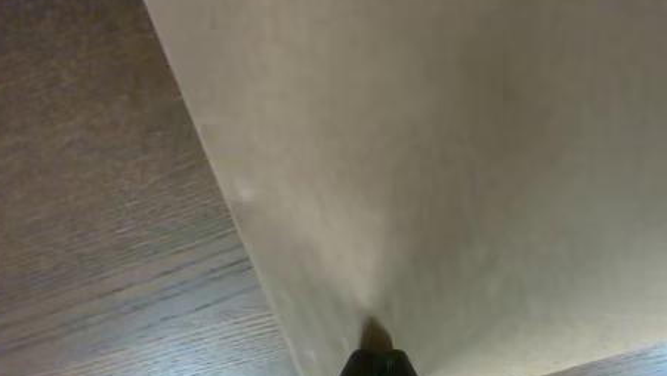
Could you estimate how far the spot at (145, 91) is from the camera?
20 centimetres
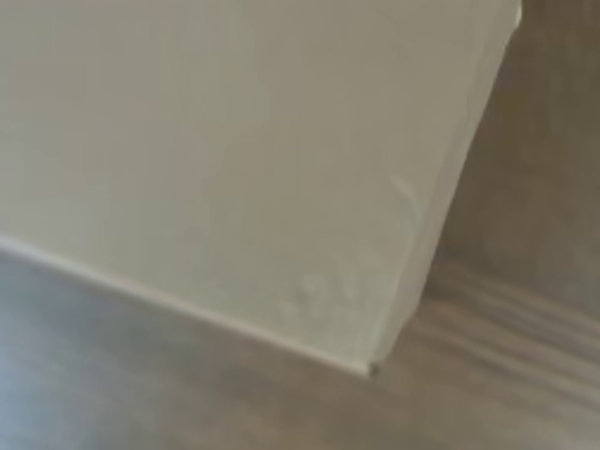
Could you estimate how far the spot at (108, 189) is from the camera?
25 centimetres
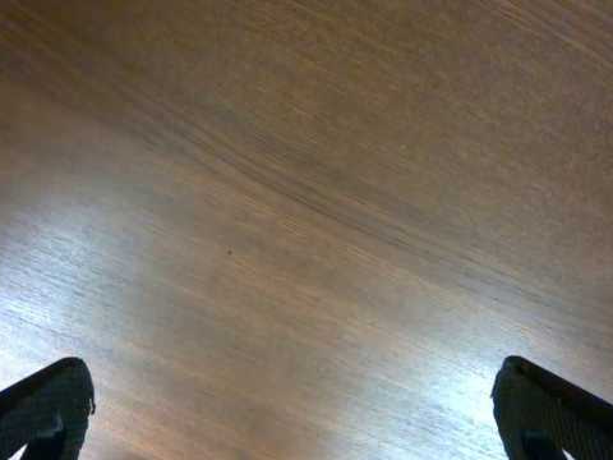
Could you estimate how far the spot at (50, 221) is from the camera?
32 centimetres
